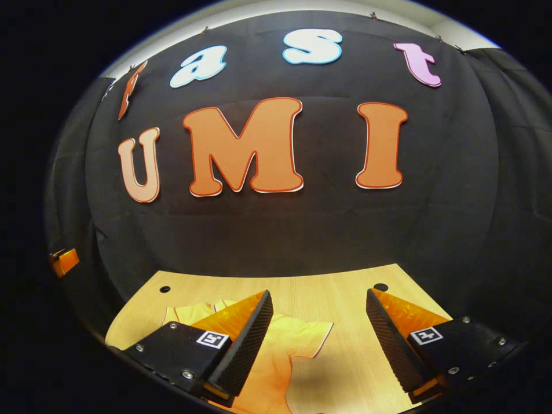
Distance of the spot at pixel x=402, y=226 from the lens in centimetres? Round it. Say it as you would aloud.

fifty-seven centimetres

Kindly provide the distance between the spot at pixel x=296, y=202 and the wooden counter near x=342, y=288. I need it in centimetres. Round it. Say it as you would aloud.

thirty-eight centimetres

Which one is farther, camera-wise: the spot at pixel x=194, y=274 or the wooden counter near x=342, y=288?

the spot at pixel x=194, y=274

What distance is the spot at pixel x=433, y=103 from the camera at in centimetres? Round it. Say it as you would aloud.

thirty-nine centimetres

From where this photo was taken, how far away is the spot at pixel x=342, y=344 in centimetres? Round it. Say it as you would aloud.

thirty-two centimetres

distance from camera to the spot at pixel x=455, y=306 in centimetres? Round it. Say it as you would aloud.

thirty-nine centimetres

